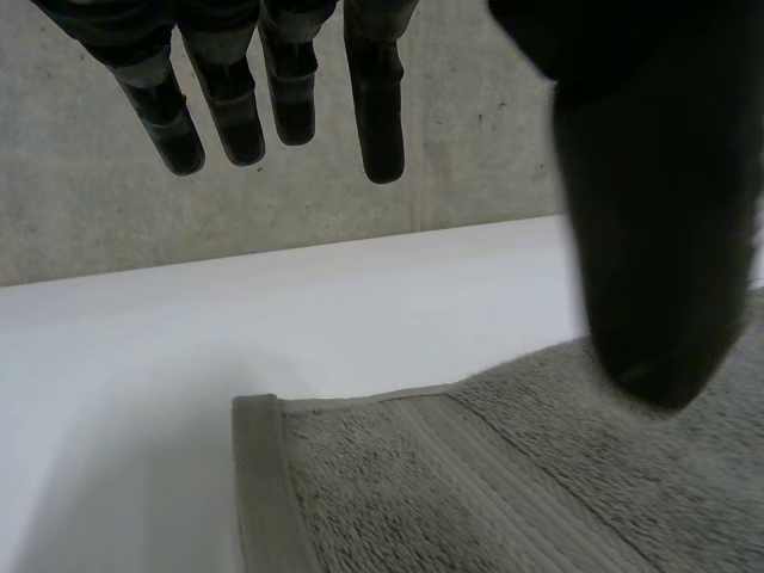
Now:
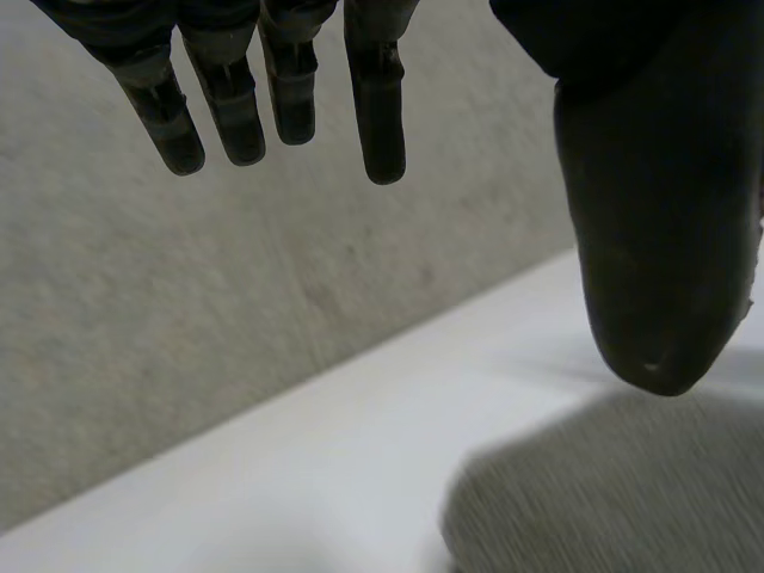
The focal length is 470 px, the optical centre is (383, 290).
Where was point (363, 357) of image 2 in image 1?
[458, 229]
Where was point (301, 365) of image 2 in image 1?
[398, 217]
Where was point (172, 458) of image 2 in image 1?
[265, 258]
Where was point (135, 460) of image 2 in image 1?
[228, 250]
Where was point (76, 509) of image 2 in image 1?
[173, 271]
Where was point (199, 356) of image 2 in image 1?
[311, 171]
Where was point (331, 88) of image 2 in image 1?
out of view
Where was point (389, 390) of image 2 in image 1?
[495, 255]
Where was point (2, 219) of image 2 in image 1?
out of view
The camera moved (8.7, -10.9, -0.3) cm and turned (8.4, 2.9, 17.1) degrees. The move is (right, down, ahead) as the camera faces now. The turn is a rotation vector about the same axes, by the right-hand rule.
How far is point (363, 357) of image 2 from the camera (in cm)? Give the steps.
Match in image 1: (458, 229)
Lens distortion: small
With the camera's turn undone = (458, 229) rotated by (-8.4, -2.9, -17.1) degrees = (423, 282)
Shift in y = 282 − 357 = -75 px
Pixels from centre = 282 − 290 = -8 px
Depth = (focal length × move down − pixels from centre × move ahead) / shift = (470 × (-10.9) − (-8) × (-0.3)) / (-75) = (-5123 − 2.4) / (-75) = -5125.4 / (-75) = 68.3 cm
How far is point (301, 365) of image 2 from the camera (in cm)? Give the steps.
Match in image 1: (398, 217)
Lens distortion: small
With the camera's turn undone = (398, 217) rotated by (-8.4, -2.9, -17.1) degrees = (363, 288)
Shift in y = 288 − 365 = -77 px
Pixels from centre = 288 − 290 = -2 px
Depth = (focal length × move down − pixels from centre × move ahead) / shift = (470 × (-10.9) − (-2) × (-0.3)) / (-77) = (-5123 − 0.6) / (-77) = -5123.6 / (-77) = 66.5 cm
